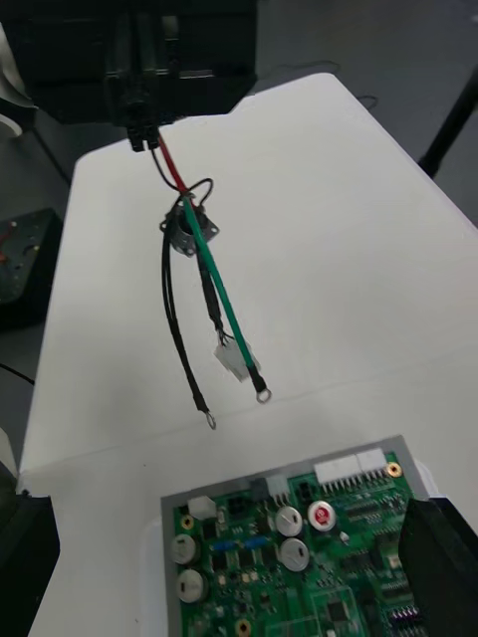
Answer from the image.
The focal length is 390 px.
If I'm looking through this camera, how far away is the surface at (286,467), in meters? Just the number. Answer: 0.295
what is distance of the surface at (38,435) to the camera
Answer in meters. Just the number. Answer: 0.557
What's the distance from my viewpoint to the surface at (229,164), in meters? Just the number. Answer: 0.866
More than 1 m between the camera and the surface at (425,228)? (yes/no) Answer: no
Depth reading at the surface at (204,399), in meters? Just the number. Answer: 0.521
